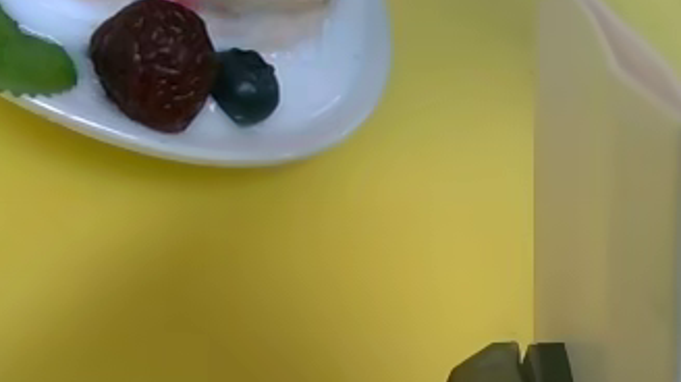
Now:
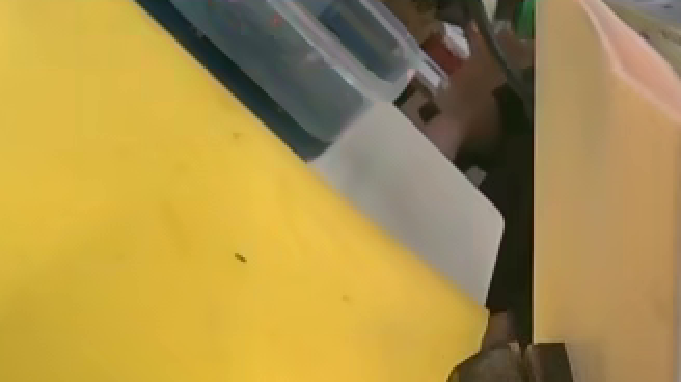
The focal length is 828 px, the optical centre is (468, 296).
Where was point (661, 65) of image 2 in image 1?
on the gripper
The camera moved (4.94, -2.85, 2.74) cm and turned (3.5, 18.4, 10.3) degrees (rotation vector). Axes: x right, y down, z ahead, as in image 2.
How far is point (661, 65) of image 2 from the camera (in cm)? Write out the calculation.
In image 1: it moves with the camera, so can't triangulate
Depth ≈ 6.5 cm
